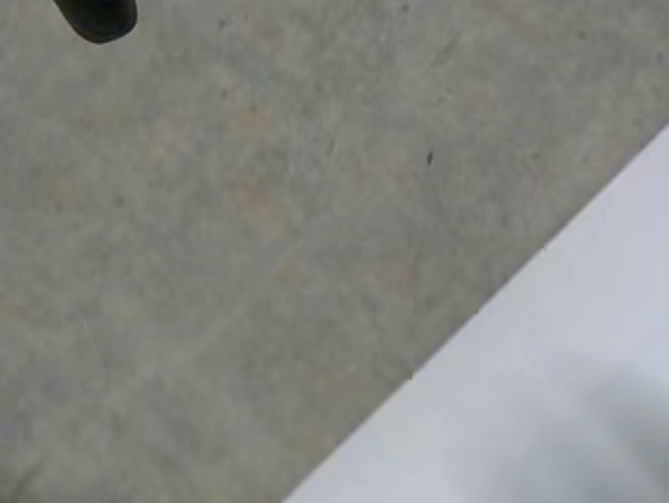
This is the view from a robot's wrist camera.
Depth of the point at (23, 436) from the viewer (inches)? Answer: 21.6 in.
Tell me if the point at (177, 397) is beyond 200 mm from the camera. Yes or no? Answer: Yes.
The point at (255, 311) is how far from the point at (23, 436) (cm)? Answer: 17.1 cm.
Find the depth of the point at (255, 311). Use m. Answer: 0.541 m.
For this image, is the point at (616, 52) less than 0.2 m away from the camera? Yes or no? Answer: No.
